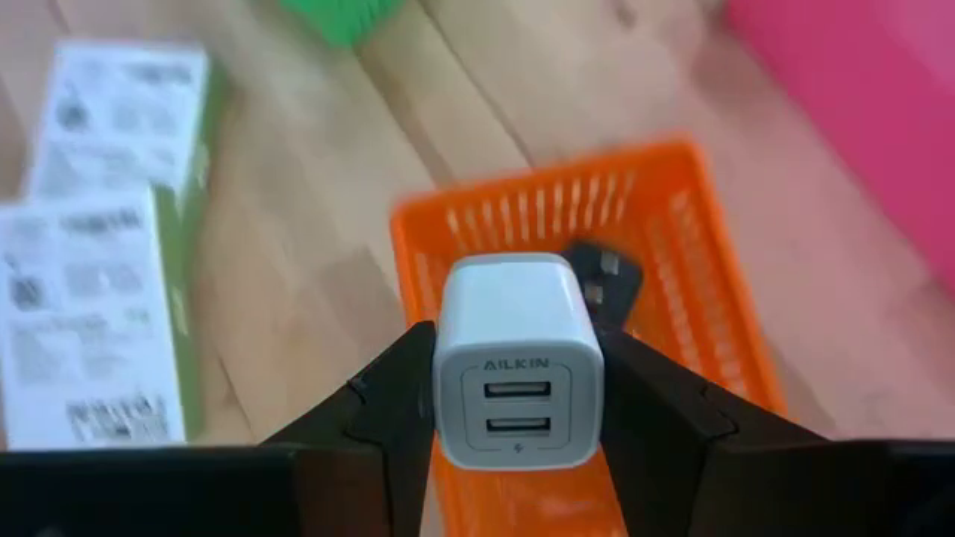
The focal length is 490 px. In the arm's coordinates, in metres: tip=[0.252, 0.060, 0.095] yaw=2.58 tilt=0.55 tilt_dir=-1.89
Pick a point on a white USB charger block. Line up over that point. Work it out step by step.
White USB charger block: at (520, 360)
Where the gripper would land: (521, 347)
Offset right in the image: about 0.001 m
Offset up in the image: about -0.003 m
Image right, in the arm's axes = (cos(yaw), sin(yaw)) = (cos(2.58), sin(2.58)) = (-0.846, 0.533)
Image up, in the arm's axes = (-sin(yaw), cos(yaw)) = (-0.533, -0.846)
Move = offset right * image right + offset up * image up = 0.001 * (-0.846, 0.533) + (-0.003) * (-0.533, -0.846) = (0.001, 0.003) m
Target = tip + move = (0.252, 0.060) + (0.001, 0.003) = (0.253, 0.063) m
Length of the move = sqrt(0.001^2 + 0.003^2) = 0.003 m
Already lined up (within 0.02 m)? 0.003 < 0.02, so yes
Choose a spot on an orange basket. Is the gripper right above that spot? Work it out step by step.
Orange basket: at (702, 284)
Where the gripper would land: (521, 347)
Offset right in the image: about 0.061 m
Offset up in the image: about 0.022 m
Image right, in the arm's axes = (cos(yaw), sin(yaw)) = (cos(2.58), sin(2.58)) = (-0.846, 0.533)
Image up, in the arm's axes = (-sin(yaw), cos(yaw)) = (-0.533, -0.846)
Move = offset right * image right + offset up * image up = 0.061 * (-0.846, 0.533) + 0.022 * (-0.533, -0.846) = (-0.063, 0.014) m
Target = tip + move = (0.252, 0.060) + (-0.063, 0.014) = (0.189, 0.074) m
Length of the move = sqrt((-0.063)^2 + 0.014^2) = 0.065 m
Lined up (within 0.02 m)? 0.065 >= 0.02, so no
